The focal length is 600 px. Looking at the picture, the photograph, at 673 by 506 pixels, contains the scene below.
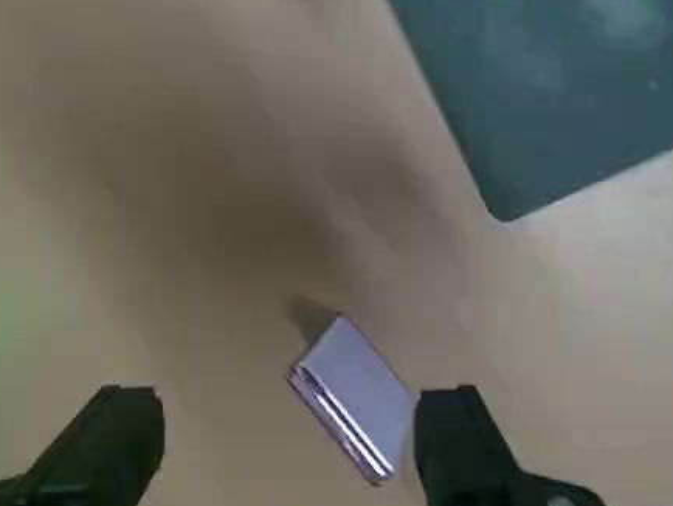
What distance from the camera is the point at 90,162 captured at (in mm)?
414

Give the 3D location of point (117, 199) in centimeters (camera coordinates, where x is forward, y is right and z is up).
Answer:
(41.5, -15.3, 3.8)

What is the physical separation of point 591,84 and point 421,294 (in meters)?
0.16

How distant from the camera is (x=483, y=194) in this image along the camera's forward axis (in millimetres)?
355

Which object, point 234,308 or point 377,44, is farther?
point 234,308

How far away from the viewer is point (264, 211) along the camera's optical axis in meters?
0.39

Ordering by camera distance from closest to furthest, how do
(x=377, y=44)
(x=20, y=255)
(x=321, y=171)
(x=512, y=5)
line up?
(x=512, y=5) → (x=377, y=44) → (x=321, y=171) → (x=20, y=255)

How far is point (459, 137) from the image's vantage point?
35.1 centimetres

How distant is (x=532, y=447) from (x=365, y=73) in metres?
0.25

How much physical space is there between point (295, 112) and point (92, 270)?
0.628ft

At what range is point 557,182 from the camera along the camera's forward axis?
34.3 cm

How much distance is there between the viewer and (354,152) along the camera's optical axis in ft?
1.21

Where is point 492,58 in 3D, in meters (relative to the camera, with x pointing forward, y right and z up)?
(0.337, 0.089, 0.112)

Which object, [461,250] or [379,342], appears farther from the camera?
[379,342]

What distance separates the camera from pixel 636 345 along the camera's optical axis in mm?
353

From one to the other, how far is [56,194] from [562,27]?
35.2cm

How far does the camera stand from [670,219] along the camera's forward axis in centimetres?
33.4

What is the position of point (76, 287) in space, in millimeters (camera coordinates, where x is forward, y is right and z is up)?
(439, -191, -25)

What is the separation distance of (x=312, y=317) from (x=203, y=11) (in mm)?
209

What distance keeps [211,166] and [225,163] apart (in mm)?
10

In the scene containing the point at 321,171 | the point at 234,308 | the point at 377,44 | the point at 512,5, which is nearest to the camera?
the point at 512,5

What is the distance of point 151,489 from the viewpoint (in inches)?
18.15

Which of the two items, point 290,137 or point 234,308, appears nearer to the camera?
point 290,137
